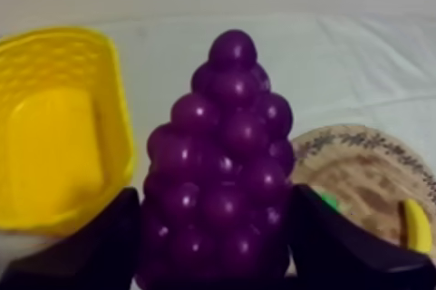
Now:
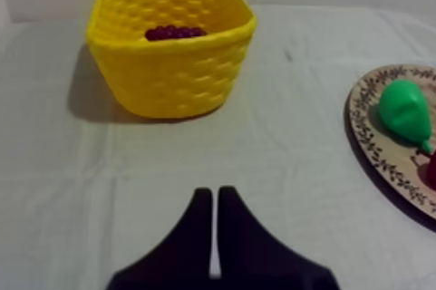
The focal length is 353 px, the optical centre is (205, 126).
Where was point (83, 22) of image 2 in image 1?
out of view
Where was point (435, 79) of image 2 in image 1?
[367, 146]
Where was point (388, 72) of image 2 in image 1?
[311, 144]
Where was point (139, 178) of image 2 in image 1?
out of view
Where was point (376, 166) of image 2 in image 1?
out of view
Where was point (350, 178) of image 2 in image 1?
out of view
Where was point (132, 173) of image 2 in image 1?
out of view
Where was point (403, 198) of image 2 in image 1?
out of view
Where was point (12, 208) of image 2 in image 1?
out of view
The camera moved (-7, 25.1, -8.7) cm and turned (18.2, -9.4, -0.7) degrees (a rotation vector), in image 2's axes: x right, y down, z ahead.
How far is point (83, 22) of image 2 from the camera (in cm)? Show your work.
Same point in image 1: out of view, so can't triangulate
Depth by eye ≈ 63.1 cm
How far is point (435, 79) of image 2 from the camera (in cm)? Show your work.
Same point in image 1: (367, 146)
Lens distortion: too large to triangulate
Depth by eye ≈ 48.6 cm
